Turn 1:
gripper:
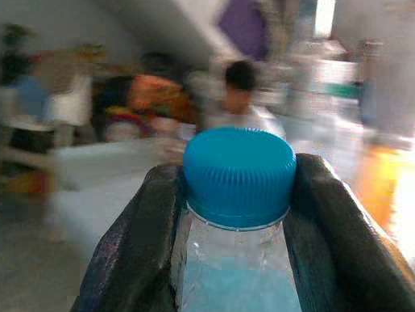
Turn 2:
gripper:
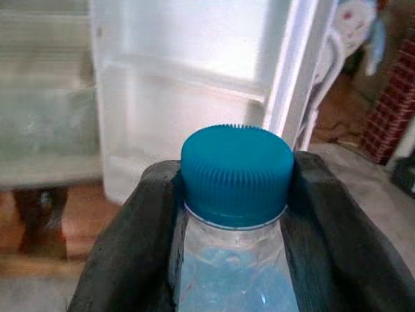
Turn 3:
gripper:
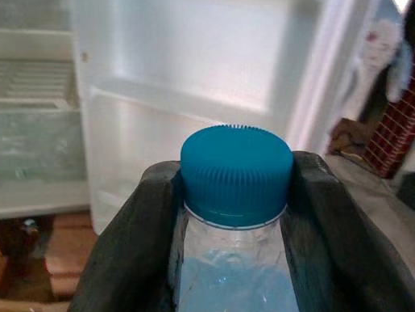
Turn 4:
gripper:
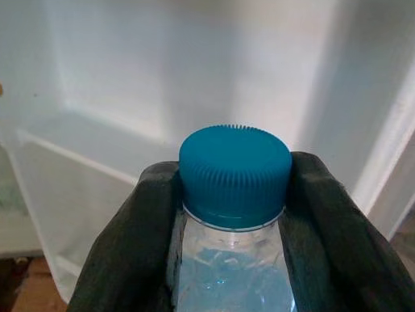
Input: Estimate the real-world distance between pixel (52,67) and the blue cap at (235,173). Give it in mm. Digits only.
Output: 338
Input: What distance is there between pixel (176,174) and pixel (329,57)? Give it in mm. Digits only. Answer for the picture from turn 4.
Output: 177
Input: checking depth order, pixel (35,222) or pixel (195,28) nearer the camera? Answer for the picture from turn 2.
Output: pixel (195,28)
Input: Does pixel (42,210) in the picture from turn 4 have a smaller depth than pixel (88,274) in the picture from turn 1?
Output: Nope
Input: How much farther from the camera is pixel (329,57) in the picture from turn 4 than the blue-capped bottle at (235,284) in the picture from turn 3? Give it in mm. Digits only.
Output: 121
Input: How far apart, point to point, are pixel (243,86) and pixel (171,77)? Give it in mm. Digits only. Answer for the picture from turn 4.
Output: 69
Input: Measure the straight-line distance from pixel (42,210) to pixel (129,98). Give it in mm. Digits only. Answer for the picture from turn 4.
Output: 209
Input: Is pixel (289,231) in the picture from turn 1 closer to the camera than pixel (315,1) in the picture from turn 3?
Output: Yep
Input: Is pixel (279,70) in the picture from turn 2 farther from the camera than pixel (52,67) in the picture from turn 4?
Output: Yep
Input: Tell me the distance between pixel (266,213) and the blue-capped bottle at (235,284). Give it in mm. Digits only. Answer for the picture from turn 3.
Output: 29
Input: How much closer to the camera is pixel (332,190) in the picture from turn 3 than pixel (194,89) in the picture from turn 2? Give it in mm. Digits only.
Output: 541
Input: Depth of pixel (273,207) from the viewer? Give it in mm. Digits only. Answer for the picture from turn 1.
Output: 81
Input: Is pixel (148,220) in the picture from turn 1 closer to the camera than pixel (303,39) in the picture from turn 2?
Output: Yep
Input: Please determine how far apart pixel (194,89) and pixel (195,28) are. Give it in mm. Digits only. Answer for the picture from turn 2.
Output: 108
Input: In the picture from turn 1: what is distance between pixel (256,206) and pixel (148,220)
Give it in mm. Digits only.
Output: 27
